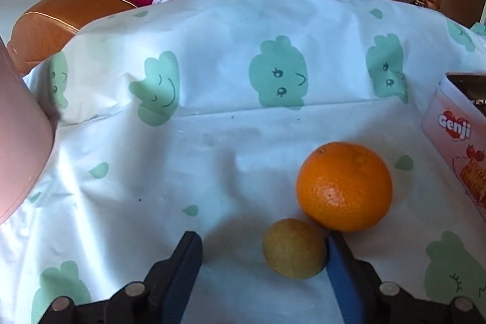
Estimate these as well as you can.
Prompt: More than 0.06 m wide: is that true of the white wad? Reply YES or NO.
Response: This image doesn't seem to have a white wad in it.

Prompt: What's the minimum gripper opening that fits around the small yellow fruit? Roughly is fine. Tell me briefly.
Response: That'd be about 0.03 m.

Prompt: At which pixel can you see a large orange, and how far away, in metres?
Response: (x=344, y=191), 0.11 m

